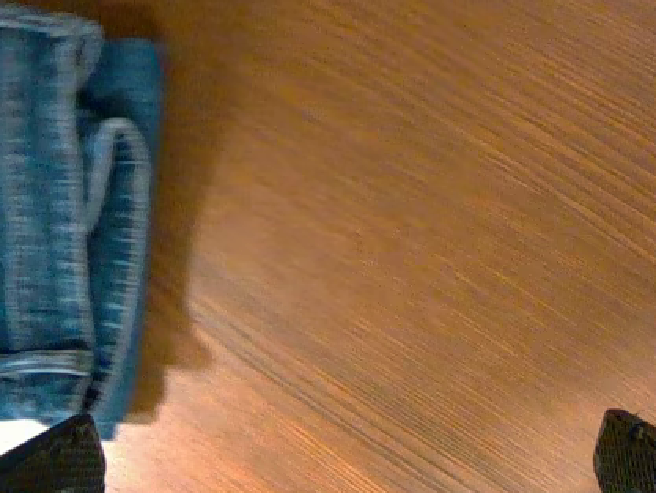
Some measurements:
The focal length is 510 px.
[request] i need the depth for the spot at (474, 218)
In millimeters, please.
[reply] 262 mm.
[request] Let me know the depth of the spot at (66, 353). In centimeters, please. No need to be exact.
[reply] 27 cm.
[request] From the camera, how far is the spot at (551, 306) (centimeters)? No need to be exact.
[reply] 25 cm.
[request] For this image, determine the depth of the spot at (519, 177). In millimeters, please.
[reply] 256 mm.
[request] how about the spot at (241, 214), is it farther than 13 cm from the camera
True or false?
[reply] True.
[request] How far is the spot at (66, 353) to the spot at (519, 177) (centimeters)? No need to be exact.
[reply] 25 cm.
